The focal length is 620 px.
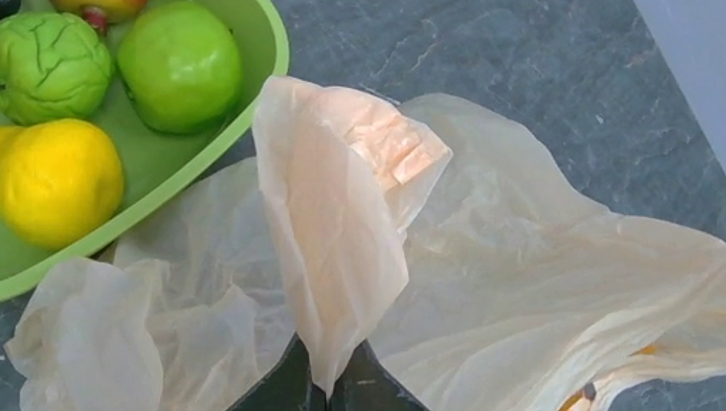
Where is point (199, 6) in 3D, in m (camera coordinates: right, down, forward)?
(-0.102, -0.123, 0.386)

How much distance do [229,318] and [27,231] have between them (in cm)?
14.3

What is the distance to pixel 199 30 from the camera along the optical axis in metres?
0.374

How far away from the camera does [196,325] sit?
249mm

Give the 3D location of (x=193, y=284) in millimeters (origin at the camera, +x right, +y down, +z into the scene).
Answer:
(-80, 37, 285)

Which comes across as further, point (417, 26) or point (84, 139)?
point (417, 26)

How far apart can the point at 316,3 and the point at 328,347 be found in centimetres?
46.2

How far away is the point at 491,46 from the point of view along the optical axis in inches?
23.42

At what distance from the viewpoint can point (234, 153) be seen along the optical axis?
437mm

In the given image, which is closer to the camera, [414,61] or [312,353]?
[312,353]

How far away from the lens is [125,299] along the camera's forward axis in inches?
10.23

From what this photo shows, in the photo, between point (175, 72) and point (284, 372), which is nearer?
point (284, 372)

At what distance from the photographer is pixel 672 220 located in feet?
2.035

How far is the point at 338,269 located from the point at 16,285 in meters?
0.234

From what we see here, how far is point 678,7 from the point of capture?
725 millimetres

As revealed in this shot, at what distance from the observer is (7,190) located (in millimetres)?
309

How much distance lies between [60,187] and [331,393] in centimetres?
27.2
